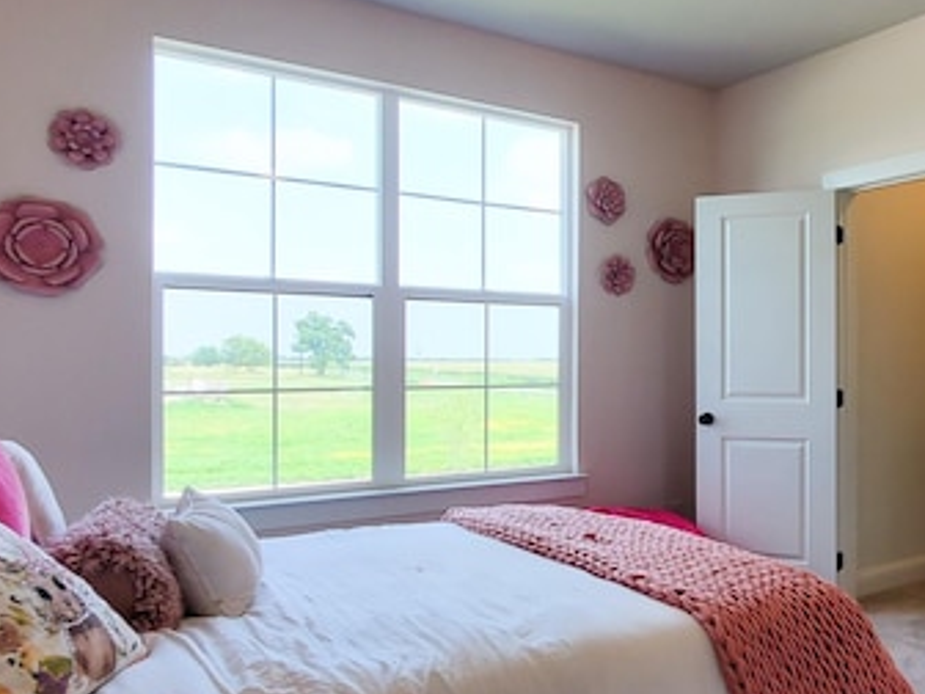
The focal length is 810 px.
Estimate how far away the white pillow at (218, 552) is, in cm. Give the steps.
Endpoints: (196, 490), (196, 616)
Real size ≈ 24.7 cm
Size in the image = 616 - 490 = 126 px
Depth = focal length × real size / size in the image = 810 × 24.7 / 126 = 158.8 cm
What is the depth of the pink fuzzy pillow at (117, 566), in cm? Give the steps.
Endpoints: (70, 524), (180, 622)
Real size ≈ 26.6 cm
Size in the image = √((180 - 70)² + (622 - 524)²) = 147 px
Depth = focal length × real size / size in the image = 810 × 26.6 / 147 = 146.6 cm
